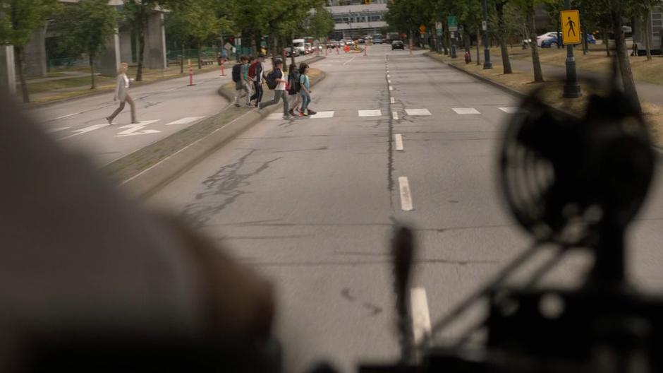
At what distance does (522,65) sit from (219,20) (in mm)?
27432

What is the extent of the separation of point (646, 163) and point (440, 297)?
6.09 meters

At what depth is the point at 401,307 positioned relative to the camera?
1.48m

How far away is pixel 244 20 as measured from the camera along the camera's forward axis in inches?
1887

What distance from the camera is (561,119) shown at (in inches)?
60.4

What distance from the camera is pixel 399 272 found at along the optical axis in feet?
4.58

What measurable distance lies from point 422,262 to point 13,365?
26.1 ft

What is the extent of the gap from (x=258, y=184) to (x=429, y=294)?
742cm

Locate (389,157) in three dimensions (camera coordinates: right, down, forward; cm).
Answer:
(104, -52, 1719)

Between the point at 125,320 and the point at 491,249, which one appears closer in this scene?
the point at 125,320

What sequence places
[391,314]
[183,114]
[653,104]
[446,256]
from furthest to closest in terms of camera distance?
[183,114] > [653,104] > [446,256] > [391,314]

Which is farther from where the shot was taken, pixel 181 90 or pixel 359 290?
pixel 181 90

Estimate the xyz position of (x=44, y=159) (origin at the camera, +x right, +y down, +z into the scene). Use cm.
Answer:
(-29, -3, 97)

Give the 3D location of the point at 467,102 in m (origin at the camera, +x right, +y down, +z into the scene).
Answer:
(4.27, -2.63, 30.27)

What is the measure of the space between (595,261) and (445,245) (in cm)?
816

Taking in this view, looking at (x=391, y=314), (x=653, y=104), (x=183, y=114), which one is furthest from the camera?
(x=183, y=114)

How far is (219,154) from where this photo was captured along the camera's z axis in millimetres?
19047

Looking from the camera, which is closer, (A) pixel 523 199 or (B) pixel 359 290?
(A) pixel 523 199

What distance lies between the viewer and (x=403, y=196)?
12766 millimetres

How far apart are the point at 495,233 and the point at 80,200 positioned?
365 inches

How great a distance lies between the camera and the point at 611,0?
21.2 meters

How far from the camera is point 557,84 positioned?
1.61 m

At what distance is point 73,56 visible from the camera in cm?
5375
